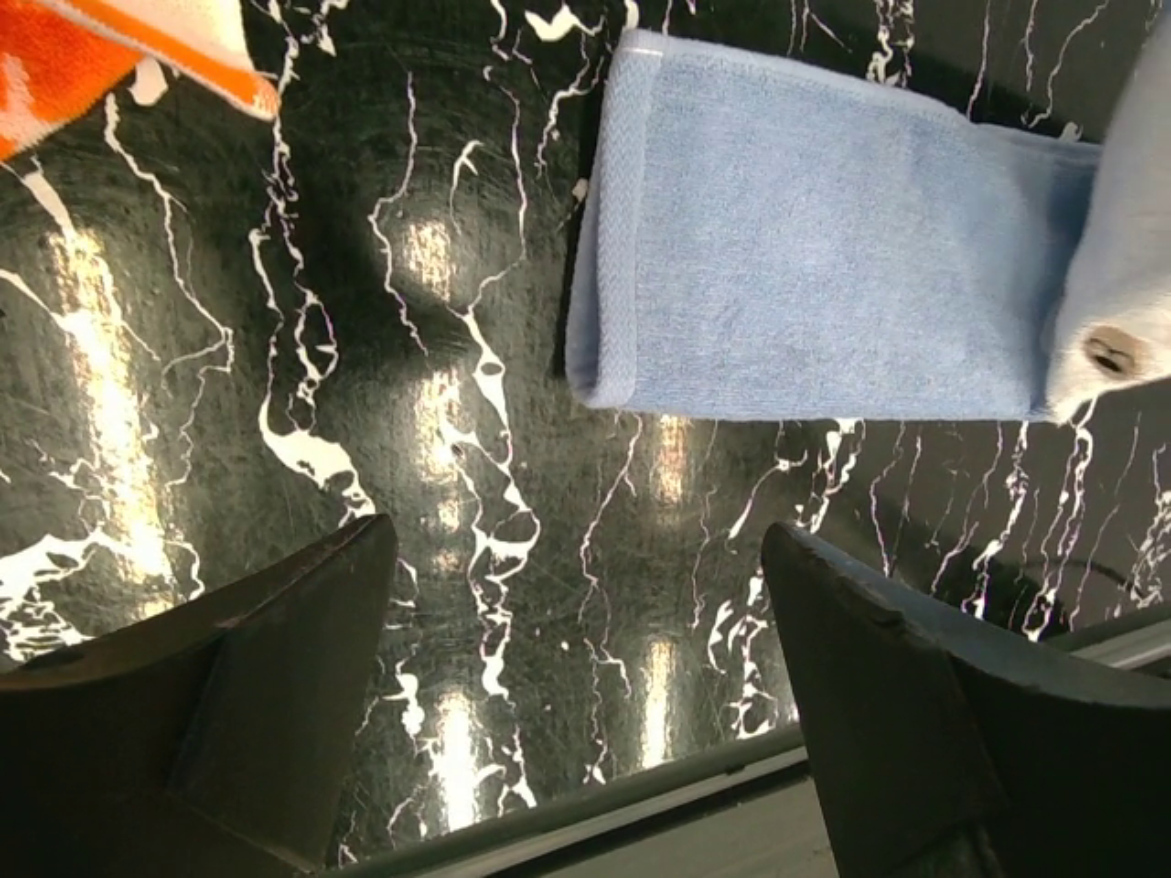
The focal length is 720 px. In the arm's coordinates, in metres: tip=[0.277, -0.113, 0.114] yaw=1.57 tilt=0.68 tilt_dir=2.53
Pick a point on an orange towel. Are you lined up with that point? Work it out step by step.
Orange towel: pixel (66, 50)
Spot straight below the gripper: (451, 411)
Offset right in the picture ≈ -0.088 m
Offset up in the picture ≈ 0.098 m
Picture right, in the arm's axes = (cos(yaw), sin(yaw)) = (cos(1.57), sin(1.57)) = (0.001, 1.000)
Picture up, in the arm's axes = (-sin(yaw), cos(yaw)) = (-1.000, 0.001)
Move = offset right × picture right + offset up × picture up = -0.088 × (0.001, 1.000) + 0.098 × (-1.000, 0.001) = (-0.098, -0.088) m
New position = tip + move = (0.277, -0.113) + (-0.098, -0.088) = (0.179, -0.201) m
Length of the move = √((-0.098)² + (-0.088)²) = 0.132 m
Lined up (within 0.02 m)? 0.132 ≥ 0.02, so no
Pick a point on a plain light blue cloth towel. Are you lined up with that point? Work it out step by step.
Plain light blue cloth towel: pixel (811, 246)
Spot straight below the gripper: (451, 411)
Offset right in the picture ≈ 0.135 m
Offset up in the picture ≈ 0.053 m
Picture right, in the arm's axes = (cos(yaw), sin(yaw)) = (cos(1.57), sin(1.57)) = (0.001, 1.000)
Picture up, in the arm's axes = (-sin(yaw), cos(yaw)) = (-1.000, 0.001)
Move = offset right × picture right + offset up × picture up = 0.135 × (0.001, 1.000) + 0.053 × (-1.000, 0.001) = (-0.053, 0.135) m
New position = tip + move = (0.277, -0.113) + (-0.053, 0.135) = (0.224, 0.022) m
Length of the move = √((-0.053)² + 0.135²) = 0.145 m
Lined up (within 0.02 m)? 0.145 ≥ 0.02, so no
